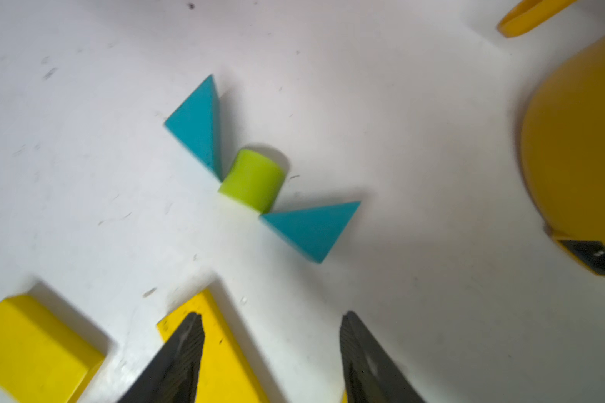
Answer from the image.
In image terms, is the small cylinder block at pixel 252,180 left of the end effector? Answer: Yes
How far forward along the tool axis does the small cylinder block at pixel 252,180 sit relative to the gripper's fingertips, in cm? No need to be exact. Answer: 8 centimetres
